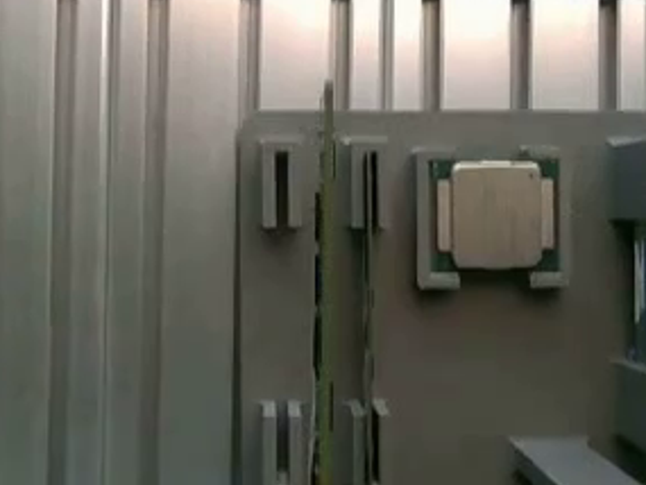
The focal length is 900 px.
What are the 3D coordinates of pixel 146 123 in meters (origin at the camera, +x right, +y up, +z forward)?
(-0.078, 0.052, 0.386)

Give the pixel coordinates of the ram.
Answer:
[325,320]

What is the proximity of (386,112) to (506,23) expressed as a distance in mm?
68

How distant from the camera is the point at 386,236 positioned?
38.4cm

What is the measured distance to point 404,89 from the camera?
1.284 feet

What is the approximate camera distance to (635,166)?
370 mm

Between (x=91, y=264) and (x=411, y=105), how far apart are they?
0.509 ft

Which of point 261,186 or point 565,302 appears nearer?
point 261,186

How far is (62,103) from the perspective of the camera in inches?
15.02

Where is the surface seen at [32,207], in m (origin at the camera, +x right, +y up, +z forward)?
(-0.125, 0.015, 0.379)

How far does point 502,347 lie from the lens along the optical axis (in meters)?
0.391

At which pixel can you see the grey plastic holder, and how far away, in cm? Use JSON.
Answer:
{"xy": [461, 411], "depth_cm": 39.1}

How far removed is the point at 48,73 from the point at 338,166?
132 mm

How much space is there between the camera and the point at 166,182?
15.07 inches

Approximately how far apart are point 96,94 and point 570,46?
210 mm

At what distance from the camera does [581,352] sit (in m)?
0.395

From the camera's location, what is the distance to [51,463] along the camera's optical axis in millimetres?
383
